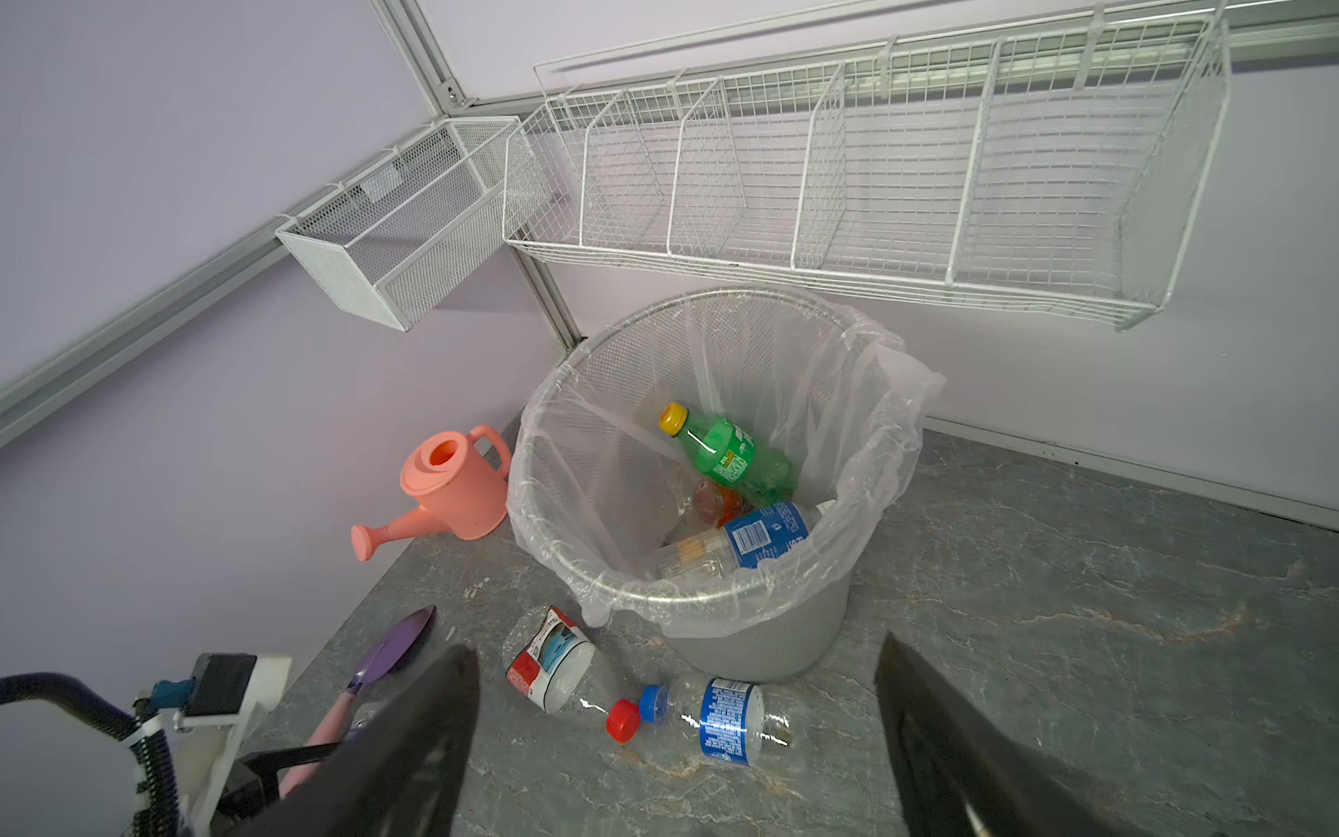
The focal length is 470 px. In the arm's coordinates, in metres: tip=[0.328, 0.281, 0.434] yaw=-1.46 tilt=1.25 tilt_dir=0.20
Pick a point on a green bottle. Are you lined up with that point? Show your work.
Green bottle: at (731, 457)
Spot straight below the gripper: (803, 834)
Gap right in the image ~ -0.013 m
Gap up in the image ~ 0.267 m
Image right, in the arm's axes = (cos(yaw), sin(yaw)) = (cos(-1.46), sin(-1.46)) = (0.111, -0.994)
Image up, in the arm's axes = (-sin(yaw), cos(yaw)) = (0.994, 0.111)
Move = gap right * image right + gap up * image up = -0.013 * (0.111, -0.994) + 0.267 * (0.994, 0.111) = (0.264, 0.043) m
Target = tip + move = (0.328, 0.281) + (0.264, 0.043) = (0.592, 0.324) m
Distance to move = sqrt(0.264**2 + 0.043**2) = 0.267 m
Lined up (within 0.02 m)? 0.267 >= 0.02, so no
